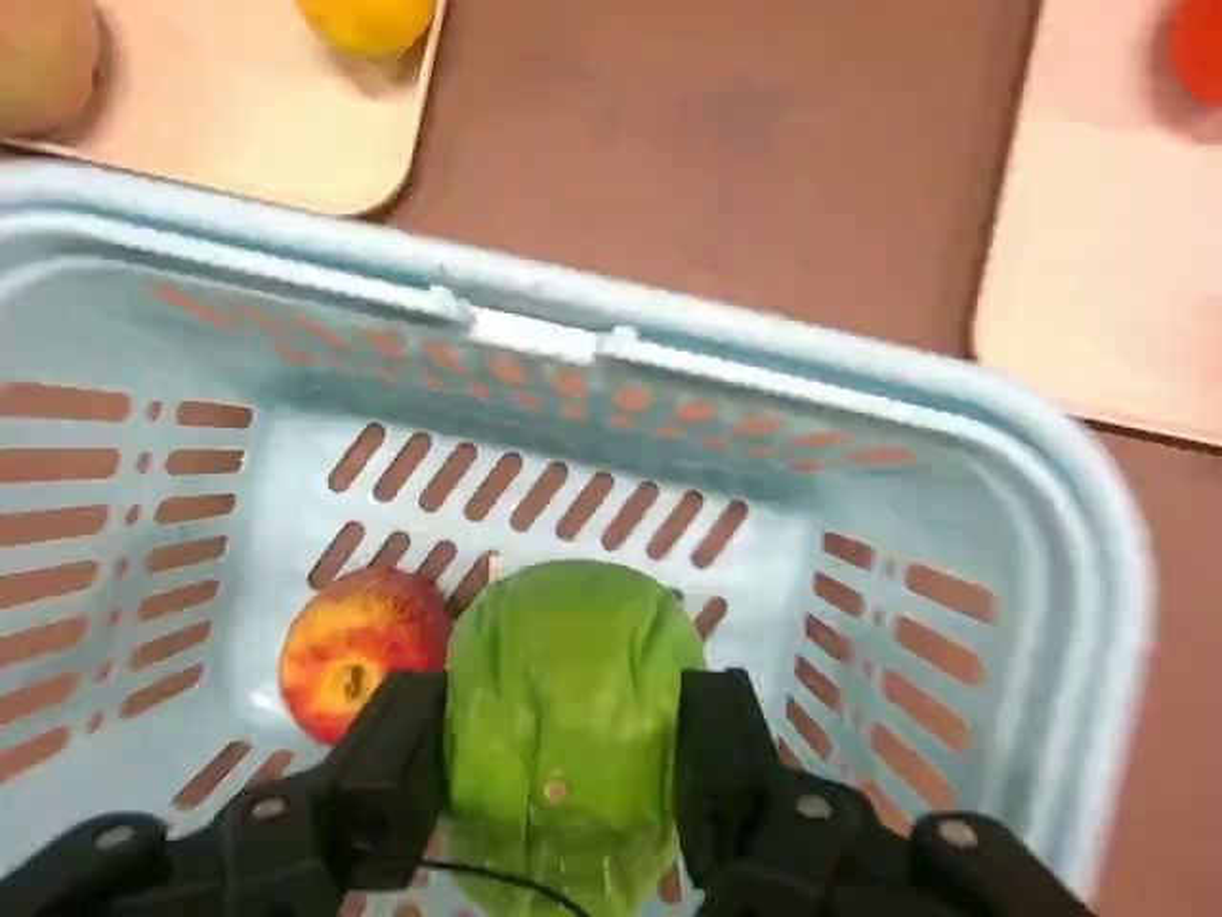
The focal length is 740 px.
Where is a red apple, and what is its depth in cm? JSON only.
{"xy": [379, 621], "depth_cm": 29.0}
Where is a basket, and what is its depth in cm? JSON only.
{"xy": [260, 402], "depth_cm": 32.5}
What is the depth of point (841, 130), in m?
0.348
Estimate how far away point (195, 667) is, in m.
0.320
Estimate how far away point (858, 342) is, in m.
0.173
